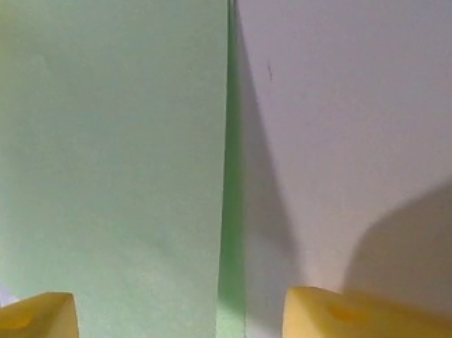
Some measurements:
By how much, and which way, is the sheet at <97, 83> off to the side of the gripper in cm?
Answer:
Left 1.7 centimetres
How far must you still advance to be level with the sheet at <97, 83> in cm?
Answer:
4.4 centimetres
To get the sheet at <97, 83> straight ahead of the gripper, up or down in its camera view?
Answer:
Up
